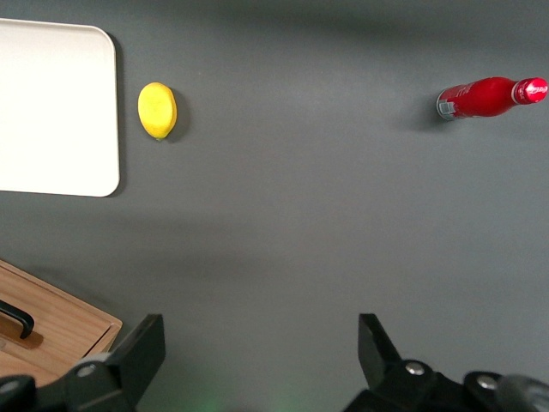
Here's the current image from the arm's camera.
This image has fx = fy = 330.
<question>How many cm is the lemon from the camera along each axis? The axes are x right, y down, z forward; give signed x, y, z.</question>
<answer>(-18.8, -15.3, 51.0)</answer>
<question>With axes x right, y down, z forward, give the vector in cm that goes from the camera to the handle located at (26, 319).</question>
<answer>(-37.1, 16.7, 48.1)</answer>
